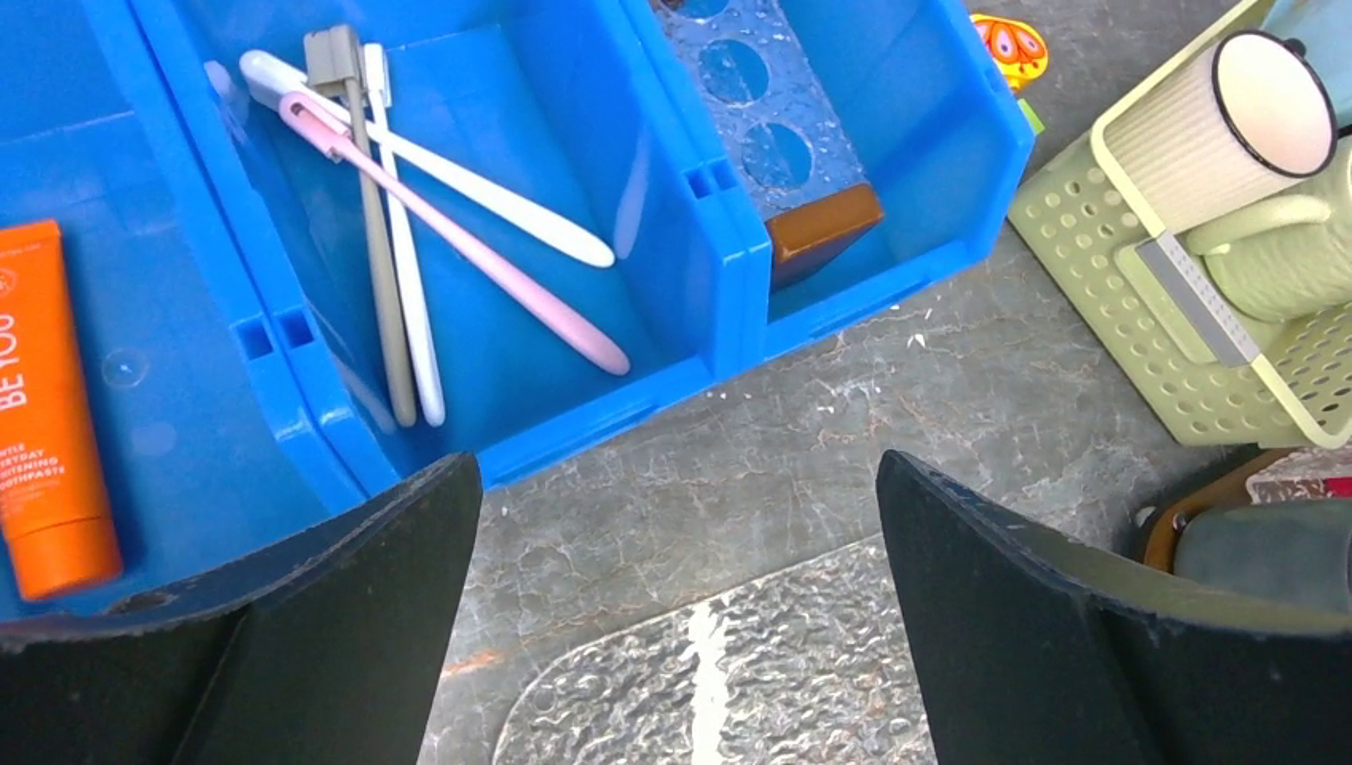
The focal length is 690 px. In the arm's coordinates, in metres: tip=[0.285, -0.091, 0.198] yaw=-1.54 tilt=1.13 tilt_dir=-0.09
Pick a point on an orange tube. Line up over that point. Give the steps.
Orange tube: at (53, 494)
Where the gripper would land: (580, 514)
Offset right in the picture ≈ -0.195 m
Offset up in the picture ≈ 0.005 m
Picture right, in the arm's axes = (cos(yaw), sin(yaw)) = (cos(-1.54), sin(-1.54)) = (0.031, -1.000)
Picture up, in the arm's axes = (-sin(yaw), cos(yaw)) = (1.000, 0.031)
Move = offset right × picture right + offset up × picture up = -0.195 × (0.031, -1.000) + 0.005 × (1.000, 0.031) = (-0.001, 0.195) m
New position = tip + move = (0.285, -0.091) + (-0.001, 0.195) = (0.284, 0.104) m
Distance to move = √((-0.001)² + 0.195²) = 0.195 m
Lined up to begin with (within 0.02 m)? 0.195 ≥ 0.02, so no
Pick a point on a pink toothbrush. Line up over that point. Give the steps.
Pink toothbrush: at (302, 112)
Where the gripper would land: (580, 514)
Offset right in the picture ≈ -0.128 m
Offset up in the picture ≈ 0.167 m
Picture right, in the arm's axes = (cos(yaw), sin(yaw)) = (cos(-1.54), sin(-1.54)) = (0.031, -1.000)
Picture up, in the arm's axes = (-sin(yaw), cos(yaw)) = (1.000, 0.031)
Move = offset right × picture right + offset up × picture up = -0.128 × (0.031, -1.000) + 0.167 × (1.000, 0.031) = (0.163, 0.133) m
New position = tip + move = (0.285, -0.091) + (0.163, 0.133) = (0.448, 0.042) m
Distance to move = √(0.163² + 0.133²) = 0.210 m
Lined up to begin with (within 0.02 m)? 0.210 ≥ 0.02, so no
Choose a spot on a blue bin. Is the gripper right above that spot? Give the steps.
Blue bin: at (227, 474)
Where the gripper would land: (580, 514)
Offset right in the picture ≈ -0.149 m
Offset up in the picture ≈ 0.016 m
Picture right, in the arm's axes = (cos(yaw), sin(yaw)) = (cos(-1.54), sin(-1.54)) = (0.031, -1.000)
Picture up, in the arm's axes = (-sin(yaw), cos(yaw)) = (1.000, 0.031)
Move = offset right × picture right + offset up × picture up = -0.149 × (0.031, -1.000) + 0.016 × (1.000, 0.031) = (0.011, 0.149) m
New position = tip + move = (0.285, -0.091) + (0.011, 0.149) = (0.296, 0.058) m
Distance to move = √(0.011² + 0.149²) = 0.149 m
Lined up (within 0.02 m)? 0.149 ≥ 0.02, so no
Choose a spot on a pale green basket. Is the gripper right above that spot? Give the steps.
Pale green basket: at (1274, 402)
Where the gripper would land: (580, 514)
Offset right in the picture ≈ 0.345 m
Offset up in the picture ≈ 0.054 m
Picture right, in the arm's axes = (cos(yaw), sin(yaw)) = (cos(-1.54), sin(-1.54)) = (0.031, -1.000)
Picture up, in the arm's axes = (-sin(yaw), cos(yaw)) = (1.000, 0.031)
Move = offset right × picture right + offset up × picture up = 0.345 × (0.031, -1.000) + 0.054 × (1.000, 0.031) = (0.065, -0.343) m
New position = tip + move = (0.285, -0.091) + (0.065, -0.343) = (0.350, -0.434) m
Distance to move = √(0.065² + (-0.343)²) = 0.349 m
Lined up (within 0.02 m)? 0.349 ≥ 0.02, so no
